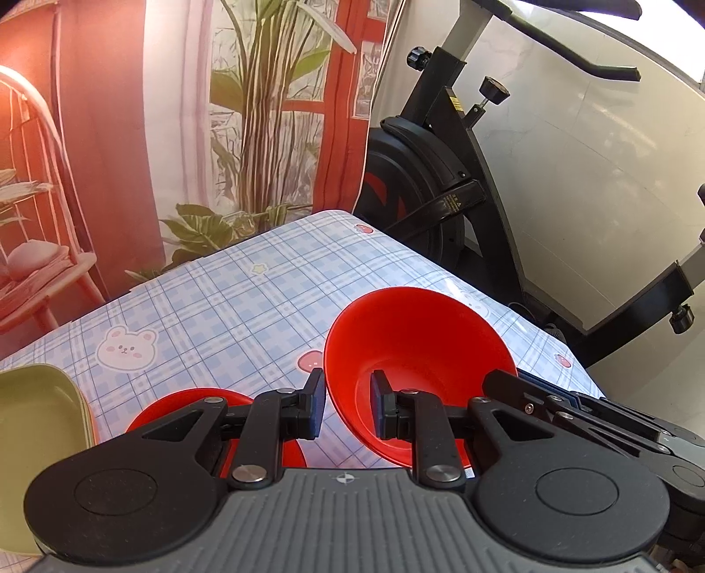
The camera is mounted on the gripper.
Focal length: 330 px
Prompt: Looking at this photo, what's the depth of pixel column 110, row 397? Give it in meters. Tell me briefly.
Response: The range from the camera to pixel column 110, row 397 is 0.216 m.

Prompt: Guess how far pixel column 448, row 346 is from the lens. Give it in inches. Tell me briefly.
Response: Seen from the camera, pixel column 448, row 346 lies at a depth of 7.7 in.

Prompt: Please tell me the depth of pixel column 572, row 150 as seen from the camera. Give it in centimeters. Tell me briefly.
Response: From the viewpoint of this photo, pixel column 572, row 150 is 60.6 cm away.

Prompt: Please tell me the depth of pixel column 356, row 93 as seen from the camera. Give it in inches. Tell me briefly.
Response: From the lens, pixel column 356, row 93 is about 19.4 in away.

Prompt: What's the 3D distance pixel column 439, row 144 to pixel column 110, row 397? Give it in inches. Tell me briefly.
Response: The 3D distance between pixel column 439, row 144 and pixel column 110, row 397 comes to 25.9 in.

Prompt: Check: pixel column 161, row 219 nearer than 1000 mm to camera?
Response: Yes.

